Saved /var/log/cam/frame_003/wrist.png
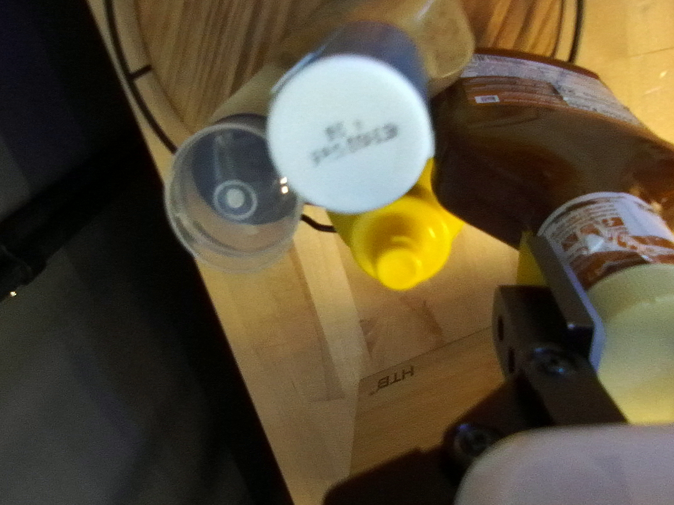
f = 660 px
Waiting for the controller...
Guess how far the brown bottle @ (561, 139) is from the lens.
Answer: ~186 millimetres
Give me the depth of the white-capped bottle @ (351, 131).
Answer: ~162 millimetres
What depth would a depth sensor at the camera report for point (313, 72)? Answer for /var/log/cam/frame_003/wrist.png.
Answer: ~156 millimetres
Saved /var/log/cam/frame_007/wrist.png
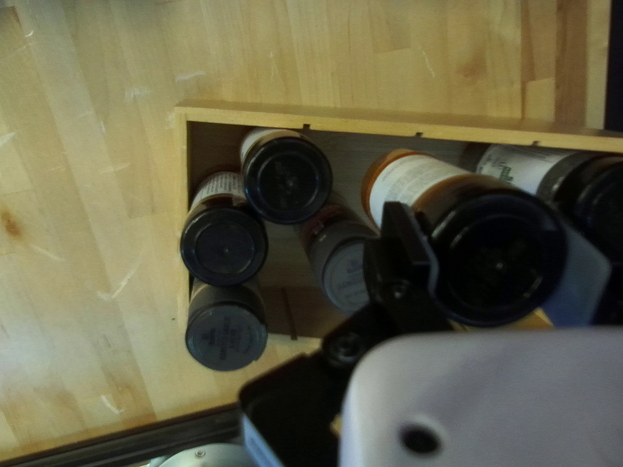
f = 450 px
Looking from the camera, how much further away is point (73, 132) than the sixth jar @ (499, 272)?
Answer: ~160 millimetres
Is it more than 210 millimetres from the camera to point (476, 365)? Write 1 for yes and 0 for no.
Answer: 0
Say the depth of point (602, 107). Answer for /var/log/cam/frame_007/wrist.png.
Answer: ~370 millimetres
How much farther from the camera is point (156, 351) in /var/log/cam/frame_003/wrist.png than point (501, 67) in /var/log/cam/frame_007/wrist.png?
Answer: 334 millimetres
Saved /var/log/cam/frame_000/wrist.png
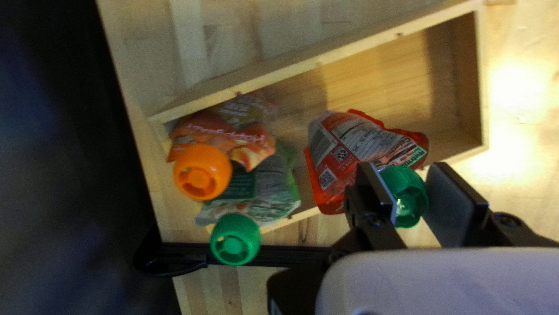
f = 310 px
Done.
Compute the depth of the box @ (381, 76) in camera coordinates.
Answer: ~297 millimetres
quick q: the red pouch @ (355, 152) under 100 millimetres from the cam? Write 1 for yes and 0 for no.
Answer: 0
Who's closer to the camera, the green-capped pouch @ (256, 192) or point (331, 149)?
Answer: point (331, 149)
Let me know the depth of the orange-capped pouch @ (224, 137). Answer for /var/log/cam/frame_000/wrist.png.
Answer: ~217 millimetres
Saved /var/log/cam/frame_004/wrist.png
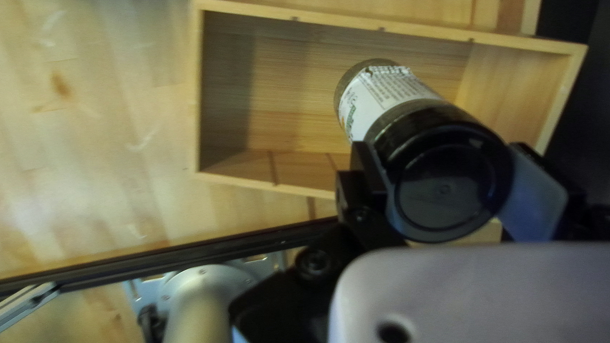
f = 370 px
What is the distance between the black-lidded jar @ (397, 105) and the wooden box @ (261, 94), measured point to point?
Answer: ~209 millimetres
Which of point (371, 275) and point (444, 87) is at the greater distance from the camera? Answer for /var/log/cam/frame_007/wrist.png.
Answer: point (444, 87)
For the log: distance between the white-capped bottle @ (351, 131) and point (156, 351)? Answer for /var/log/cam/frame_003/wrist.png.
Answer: ~565 millimetres
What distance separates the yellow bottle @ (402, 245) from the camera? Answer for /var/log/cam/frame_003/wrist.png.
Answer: ~240 millimetres
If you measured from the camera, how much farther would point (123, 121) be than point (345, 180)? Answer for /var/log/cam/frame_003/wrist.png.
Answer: ~541 millimetres
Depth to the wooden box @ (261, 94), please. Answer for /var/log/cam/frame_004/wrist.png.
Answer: ~354 millimetres
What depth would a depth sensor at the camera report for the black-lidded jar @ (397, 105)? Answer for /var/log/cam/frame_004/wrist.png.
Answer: ~167 millimetres
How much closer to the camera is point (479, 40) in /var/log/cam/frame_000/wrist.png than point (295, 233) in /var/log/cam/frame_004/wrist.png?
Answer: 197 millimetres
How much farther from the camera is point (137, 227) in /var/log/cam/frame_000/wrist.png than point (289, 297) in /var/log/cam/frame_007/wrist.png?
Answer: 257 millimetres
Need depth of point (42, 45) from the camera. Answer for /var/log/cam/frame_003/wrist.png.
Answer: ~598 millimetres
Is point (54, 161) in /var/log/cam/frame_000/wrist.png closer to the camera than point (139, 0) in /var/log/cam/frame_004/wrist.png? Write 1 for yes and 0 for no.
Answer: 0
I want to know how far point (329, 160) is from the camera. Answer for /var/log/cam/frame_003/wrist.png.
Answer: ~166 millimetres
